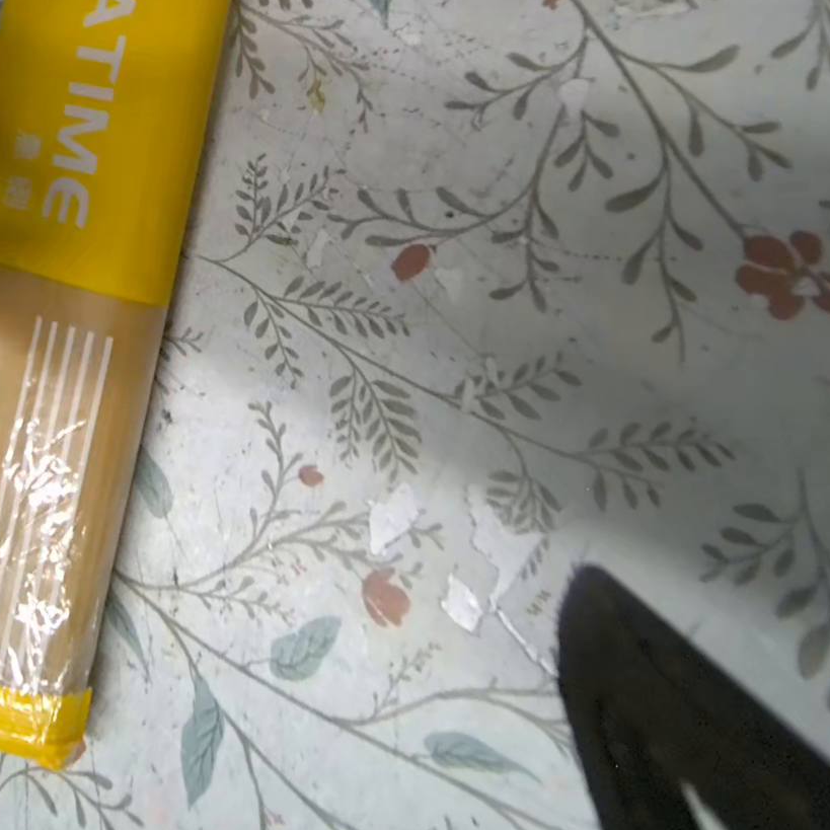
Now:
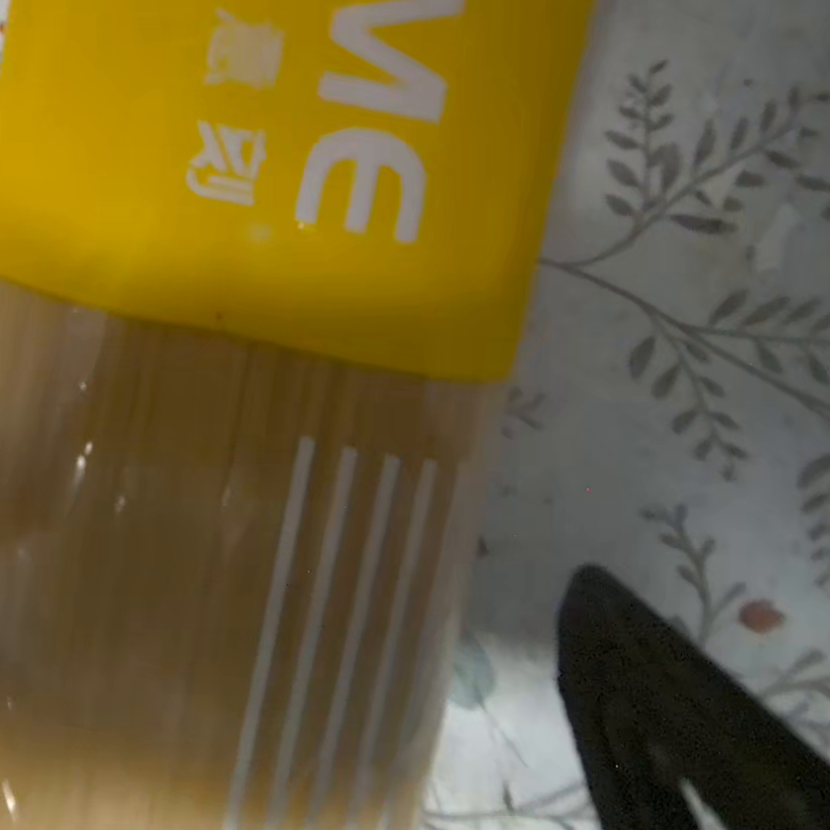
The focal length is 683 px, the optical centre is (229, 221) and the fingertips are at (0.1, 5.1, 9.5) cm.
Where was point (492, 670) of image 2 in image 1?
[172, 496]
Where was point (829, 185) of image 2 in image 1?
[344, 219]
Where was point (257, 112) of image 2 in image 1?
[29, 171]
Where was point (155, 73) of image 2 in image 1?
out of view
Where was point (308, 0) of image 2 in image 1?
[50, 124]
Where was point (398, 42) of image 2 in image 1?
[81, 141]
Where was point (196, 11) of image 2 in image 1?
[11, 130]
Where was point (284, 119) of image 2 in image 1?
[38, 173]
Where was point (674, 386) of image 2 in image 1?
[266, 331]
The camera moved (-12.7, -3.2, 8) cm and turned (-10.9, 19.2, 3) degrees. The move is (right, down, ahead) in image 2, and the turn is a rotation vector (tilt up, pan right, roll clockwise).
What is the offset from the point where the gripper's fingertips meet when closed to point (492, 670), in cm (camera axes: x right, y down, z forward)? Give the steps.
Match in image 1: (172, 496)
Lens distortion: small
Corrected for the turn = (172, 496) rotated by (10.9, -19.2, -3) degrees = (-52, 378)
Parallax in x = -52 - 492 = -544 px
Pixels from centre = -52 - 229 = -281 px
Depth = (focal length · move right - pixels from centre · move ahead) / parallax = (683 · (-12.7) - (-281) · 8) / (-544) = (-8674.1 - (-2248)) / (-544) = -6426.1 / (-544) = 11.8 cm
Right of the camera ≈ 4.6 cm
Down from the camera ≈ 7.3 cm
From the fingertips = (right, down, depth) - fingertips = (4.6, 7.3, 11.8) - (0.1, 5.1, 9.5) = (4.5, 2.2, 2.3) cm
Between the fingers? no
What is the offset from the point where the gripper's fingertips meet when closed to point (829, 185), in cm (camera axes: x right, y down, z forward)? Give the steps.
Match in image 1: (344, 219)
Lens distortion: small
Corrected for the turn = (344, 219) rotated by (10.9, -19.2, -3) degrees = (109, 86)
Parallax in x = 109 - 829 = -720 px
Pixels from centre = 109 - 229 = -120 px
Depth = (focal length · move right - pixels from centre · move ahead) / parallax = (683 · (-12.7) - (-120) · 8) / (-720) = (-8674.1 - (-960)) / (-720) = -7714.1 / (-720) = 10.7 cm
Right of the camera = (x - centre x) · depth / focal length = (829 - 229) · 10.7 / 683 = 9.4 cm
Down from the camera = (y - centre y) · depth / focal length = (185 - 221) · 10.7 / 683 = -0.6 cm
From the fingertips = (right, down, depth) - fingertips = (9.4, -0.6, 10.7) - (0.1, 5.1, 9.5) = (9.3, -5.7, 1.2) cm
Between the fingers? no
